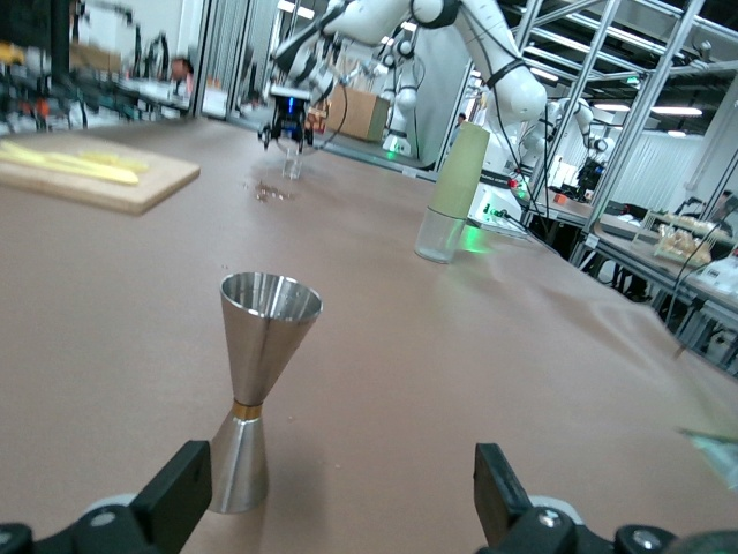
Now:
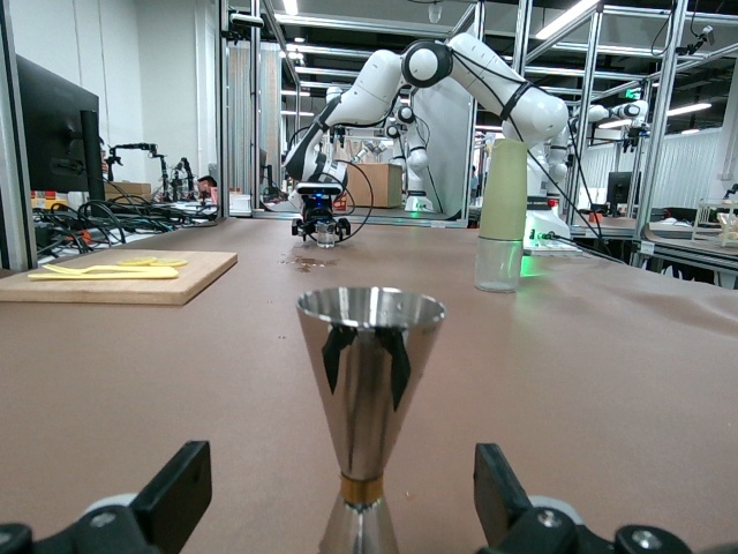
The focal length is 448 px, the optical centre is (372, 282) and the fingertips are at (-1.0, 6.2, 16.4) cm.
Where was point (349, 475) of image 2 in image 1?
[239, 400]
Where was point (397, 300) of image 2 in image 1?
[295, 289]
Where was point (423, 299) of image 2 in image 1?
[312, 294]
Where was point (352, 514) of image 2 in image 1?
[236, 425]
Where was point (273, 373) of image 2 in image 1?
[210, 300]
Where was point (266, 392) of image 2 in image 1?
[200, 317]
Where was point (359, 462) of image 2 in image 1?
[246, 393]
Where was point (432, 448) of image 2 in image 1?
[323, 389]
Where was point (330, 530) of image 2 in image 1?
[220, 432]
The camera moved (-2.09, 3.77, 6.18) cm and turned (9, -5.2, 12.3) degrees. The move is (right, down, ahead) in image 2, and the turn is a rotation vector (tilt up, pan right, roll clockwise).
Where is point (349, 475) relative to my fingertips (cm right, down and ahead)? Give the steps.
In image 1: (239, 400)
Lens distortion: small
Corrected for the turn = (239, 400) rotated by (-9, 5.2, -12.3) degrees = (312, 498)
Parallax in x = 312 - 349 = -37 px
Pixels from centre = 312 - 372 = -60 px
Depth = (focal length × move right - pixels from centre × move ahead) / parallax = (448 × (-2.09) - (-60) × 6.18) / (-37) = (-936.32 - (-370.8)) / (-37) = -565.52 / (-37) = 15.3 cm
Right of the camera = (x - centre x) × depth / focal length = (349 - 372) × 15.3 / 448 = -0.8 cm
Down from the camera = (y - centre y) × depth / focal length = (475 - 282) × 15.3 / 448 = 6.6 cm
From the fingertips = (right, down, depth) - fingertips = (-0.8, 6.6, 15.3) - (-1.0, 6.2, 16.4) = (0.2, 0.4, -1.1) cm
Would closing now pinch that exact spot? yes
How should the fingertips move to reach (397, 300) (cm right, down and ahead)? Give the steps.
In image 1: (295, 289)
Lens distortion: small
Corrected for the turn = (295, 289) rotated by (-9, 5.2, -12.3) degrees = (346, 371)
Parallax in y = 371 - 300 = 71 px
Pixels from centre = 371 - 282 = 89 px
Depth = (focal length × move down - pixels from centre × move ahead) / parallax = (448 × 3.77 - 89 × 6.18) / 71 = (1688.96 - 550.02) / 71 = 1138.94 / 71 = 16.0 cm
Right of the camera = (x - centre x) × depth / focal length = (397 - 372) × 16.0 / 448 = 0.9 cm
Down from the camera = (y - centre y) × depth / focal length = (300 - 282) × 16.0 / 448 = 0.6 cm
From the fingertips = (right, down, depth) - fingertips = (0.9, 0.6, 16.0) - (-1.0, 6.2, 16.4) = (1.9, -5.6, -0.4) cm
Would closing now pinch that exact spot? no
